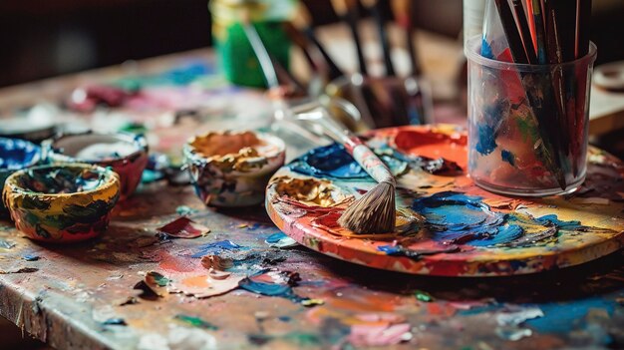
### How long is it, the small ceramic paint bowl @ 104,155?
around 7.5 centimetres

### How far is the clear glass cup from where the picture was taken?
around 95.8 centimetres

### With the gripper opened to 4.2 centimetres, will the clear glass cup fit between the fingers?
no

